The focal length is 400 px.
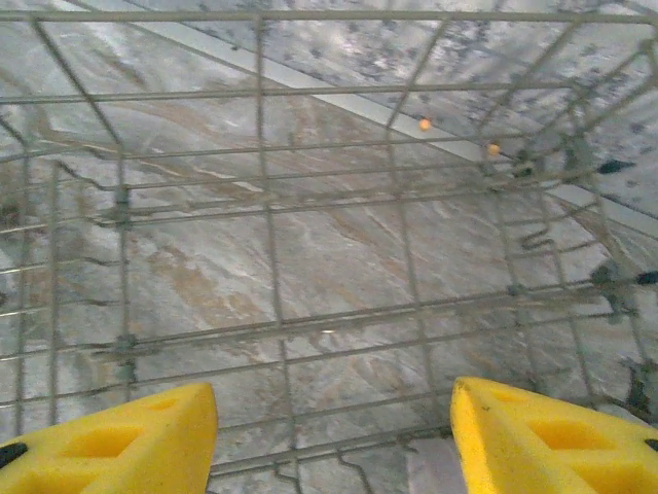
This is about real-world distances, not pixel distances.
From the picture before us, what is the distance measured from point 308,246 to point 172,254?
115 millimetres

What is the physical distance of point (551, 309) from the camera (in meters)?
0.374

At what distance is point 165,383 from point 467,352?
0.827 ft

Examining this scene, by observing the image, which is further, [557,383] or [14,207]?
[557,383]

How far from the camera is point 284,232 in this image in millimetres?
355

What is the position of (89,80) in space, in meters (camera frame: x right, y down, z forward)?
(-0.220, -0.152, 0.363)

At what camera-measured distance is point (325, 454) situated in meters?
0.311

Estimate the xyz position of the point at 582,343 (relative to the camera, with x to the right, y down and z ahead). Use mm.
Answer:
(235, 89, 371)

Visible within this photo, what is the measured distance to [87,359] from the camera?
12.00 inches

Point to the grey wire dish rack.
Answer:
(273, 257)

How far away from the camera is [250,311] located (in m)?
0.333

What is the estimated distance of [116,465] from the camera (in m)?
0.058

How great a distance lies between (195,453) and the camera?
81 mm

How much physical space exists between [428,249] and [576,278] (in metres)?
0.152

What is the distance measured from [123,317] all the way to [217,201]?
0.120m

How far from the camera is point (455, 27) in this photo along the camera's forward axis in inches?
12.40

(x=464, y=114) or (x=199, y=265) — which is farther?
(x=464, y=114)

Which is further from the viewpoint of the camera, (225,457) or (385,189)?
(385,189)
